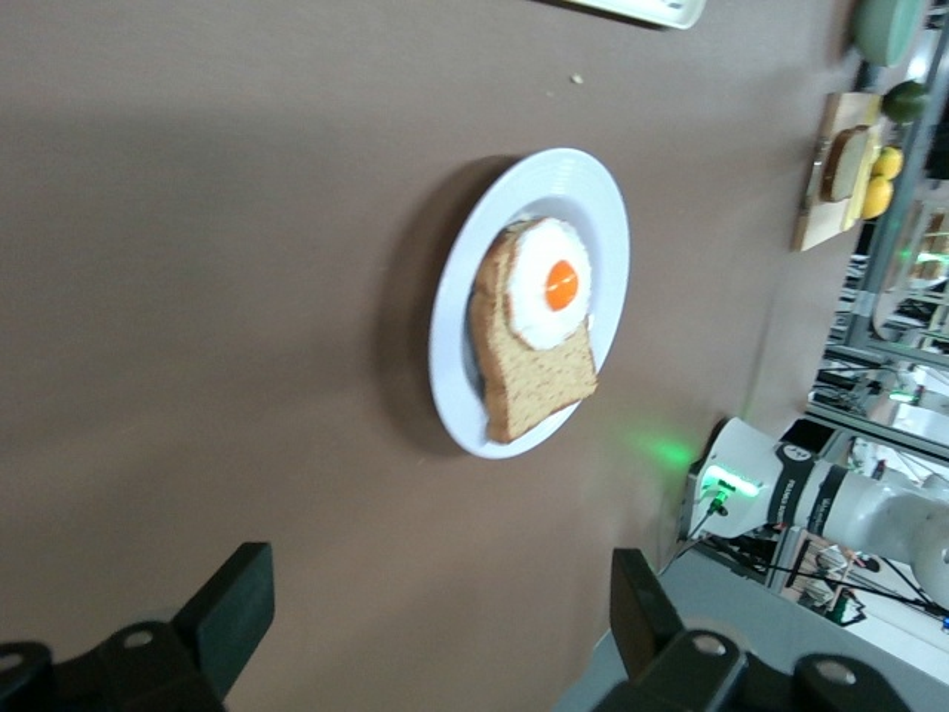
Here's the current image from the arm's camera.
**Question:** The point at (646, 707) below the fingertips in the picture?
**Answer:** Yes.

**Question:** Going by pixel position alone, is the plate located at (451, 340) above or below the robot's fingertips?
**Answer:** In the image, the plate located at (451, 340) is above the robot's fingertips.

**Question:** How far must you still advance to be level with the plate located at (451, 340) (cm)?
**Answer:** Roughly 19.3 cm ahead of the tips.

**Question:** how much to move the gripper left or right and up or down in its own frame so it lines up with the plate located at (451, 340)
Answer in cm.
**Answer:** Move 0.7 cm left and 5.9 cm up.

